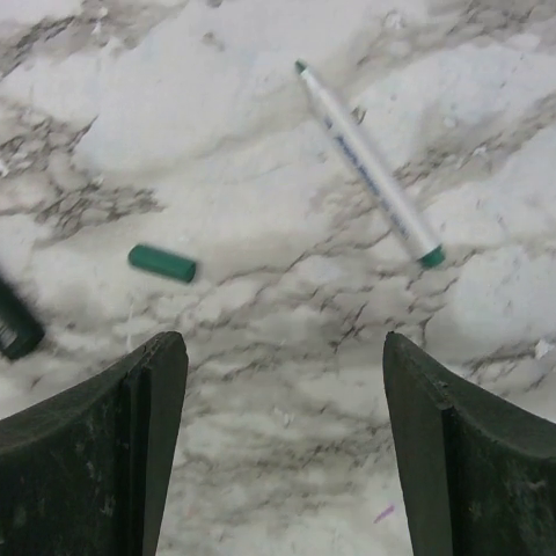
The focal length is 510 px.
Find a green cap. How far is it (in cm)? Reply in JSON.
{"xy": [162, 263], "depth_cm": 24.1}
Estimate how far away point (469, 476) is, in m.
0.071
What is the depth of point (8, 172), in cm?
25.9
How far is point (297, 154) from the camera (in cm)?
23.6
